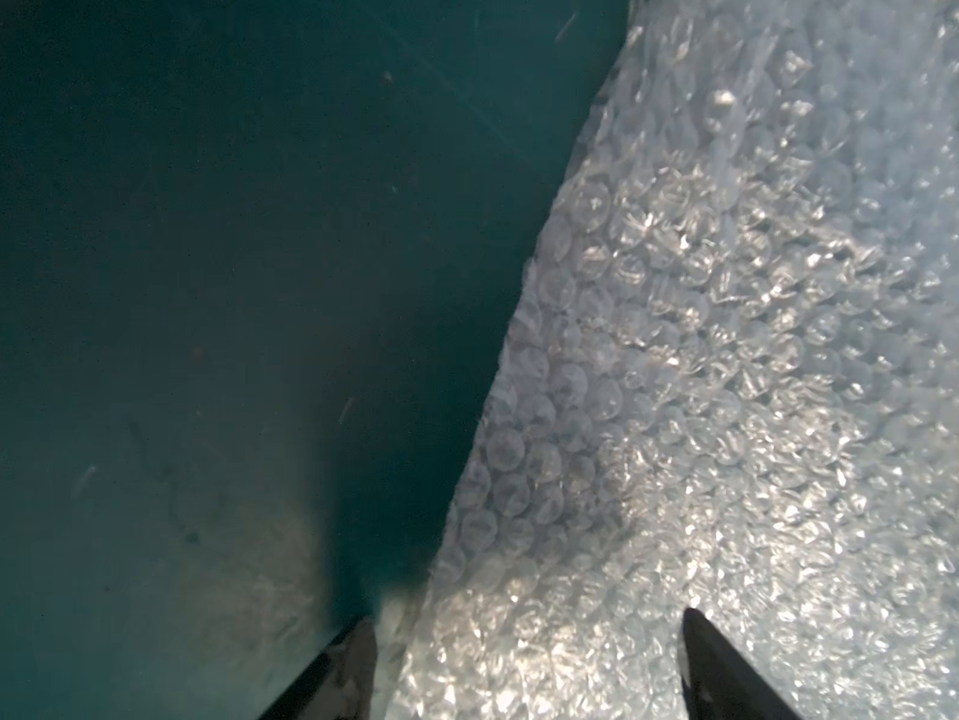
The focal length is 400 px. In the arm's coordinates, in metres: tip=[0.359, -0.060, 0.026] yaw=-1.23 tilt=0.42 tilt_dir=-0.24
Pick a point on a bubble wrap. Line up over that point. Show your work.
Bubble wrap: pixel (830, 208)
Where the gripper would land: (520, 570)
Offset right in the image ≈ 0.073 m
Offset up in the image ≈ 0.084 m
Image right, in the arm's axes = (cos(yaw), sin(yaw)) = (cos(-1.23), sin(-1.23)) = (0.334, -0.942)
Image up, in the arm's axes = (-sin(yaw), cos(yaw)) = (0.942, 0.334)
Move = offset right × image right + offset up × image up = 0.073 × (0.334, -0.942) + 0.084 × (0.942, 0.334) = (0.104, -0.041) m
New position = tip + move = (0.359, -0.060) + (0.104, -0.041) = (0.463, -0.101) m
Distance to move = √(0.104² + (-0.041)²) = 0.112 m
Already lined up (within 0.02 m)? 0.112 ≥ 0.02, so no
